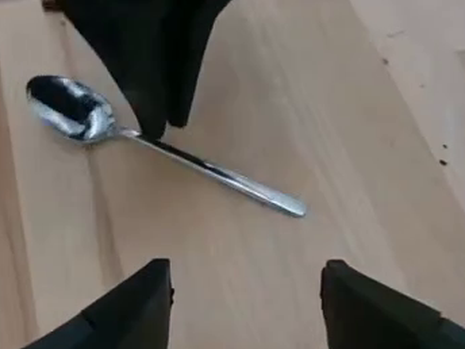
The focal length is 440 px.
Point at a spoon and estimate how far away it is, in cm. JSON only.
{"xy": [70, 107], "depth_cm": 25.2}
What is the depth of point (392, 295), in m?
0.08
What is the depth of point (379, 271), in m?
0.23
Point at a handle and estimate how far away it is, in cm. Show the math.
Position in the image: (277, 200)
Edges: (121, 131), (304, 212)
Size in pixels = sqrt((304 - 121)^2 + (212 - 131)^2) = 200 px
True size: about 11.6 cm
Depth = focal length * true size / size in pixels = 440 * 11.6 / 200 = 25.5 cm
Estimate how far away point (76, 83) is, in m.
0.26
